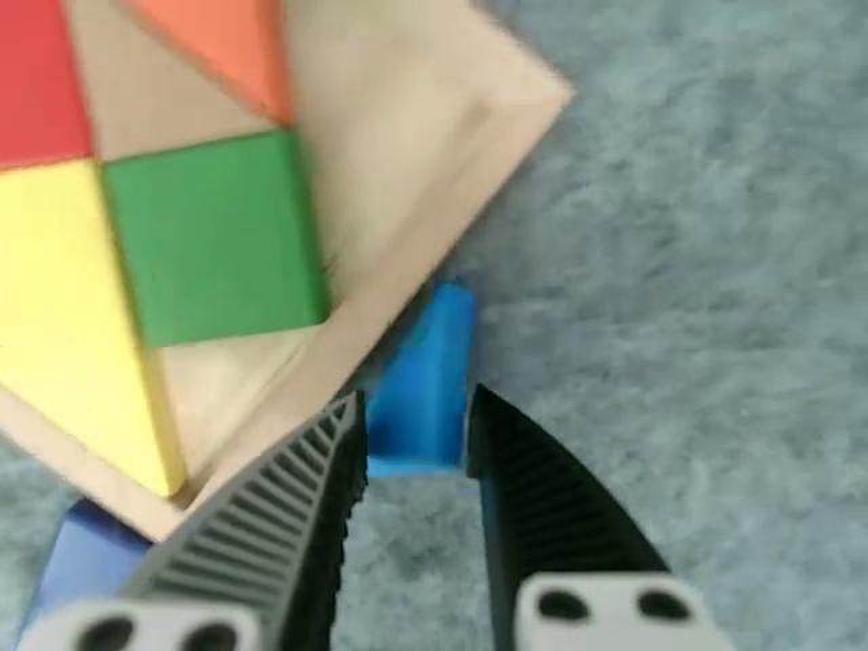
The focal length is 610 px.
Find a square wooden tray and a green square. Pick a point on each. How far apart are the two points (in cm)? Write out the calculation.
Square wooden tray: at (423, 102), depth ~ 11.4 cm
Green square: at (214, 223), depth ~ 11.6 cm
Gap across the image ~ 4.5 cm
Depth gap = 11.6 - 11.4 = 0.2 cm
Straight-line distance = sqrt(gap across the image**2 + depth gap**2) = sqrt(4.5**2 + 0.2**2) = 4.5 cm
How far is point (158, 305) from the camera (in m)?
0.122
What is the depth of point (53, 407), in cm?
13.0
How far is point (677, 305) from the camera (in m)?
0.122
